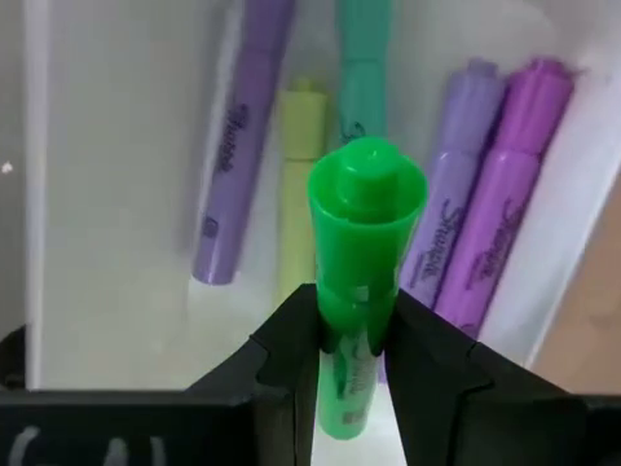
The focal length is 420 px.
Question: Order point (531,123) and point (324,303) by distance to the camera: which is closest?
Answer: point (324,303)

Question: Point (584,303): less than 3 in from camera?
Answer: no

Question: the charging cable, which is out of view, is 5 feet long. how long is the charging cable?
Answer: 5 feet

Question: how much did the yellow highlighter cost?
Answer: i can't tell its price from the photo.

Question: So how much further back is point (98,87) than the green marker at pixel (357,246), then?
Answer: 1.8 in

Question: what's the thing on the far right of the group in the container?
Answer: it's a pinkish-purple sharpie highlighter.

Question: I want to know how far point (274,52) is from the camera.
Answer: 5.7 in

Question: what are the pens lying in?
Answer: a white bin or tray

